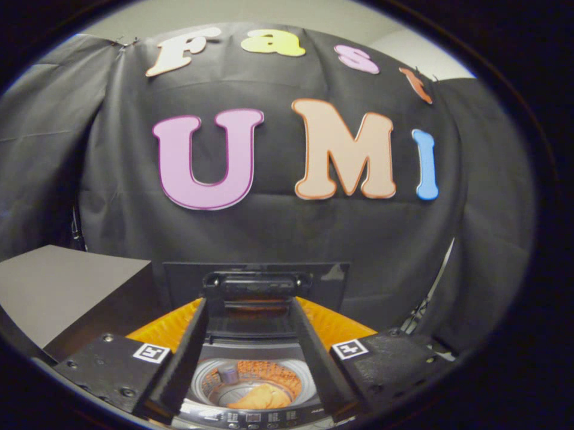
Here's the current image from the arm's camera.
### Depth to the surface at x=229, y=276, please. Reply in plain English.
Looking through the camera, the surface at x=229, y=276 is about 31.0 cm away.

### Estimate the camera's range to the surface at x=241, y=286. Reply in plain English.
The distance from the camera to the surface at x=241, y=286 comes out to 30.7 cm.

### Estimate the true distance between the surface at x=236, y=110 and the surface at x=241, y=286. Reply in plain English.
From the surface at x=236, y=110 to the surface at x=241, y=286 it is 47.0 cm.

